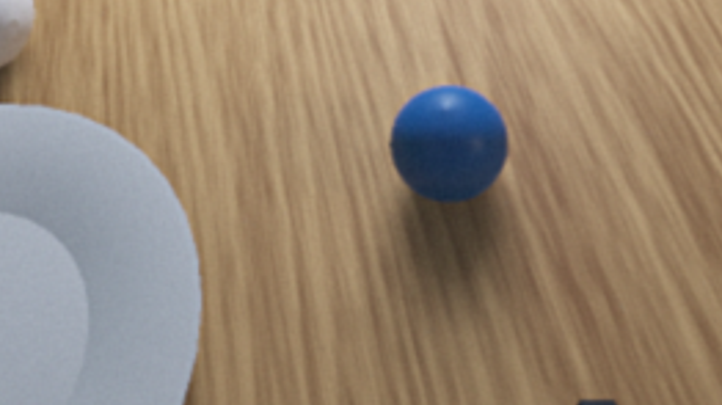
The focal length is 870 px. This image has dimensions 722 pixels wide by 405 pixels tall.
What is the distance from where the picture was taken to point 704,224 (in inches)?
12.52

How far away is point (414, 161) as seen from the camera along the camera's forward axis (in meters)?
0.306

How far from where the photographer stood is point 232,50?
1.273 ft

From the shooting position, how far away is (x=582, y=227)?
0.322 meters

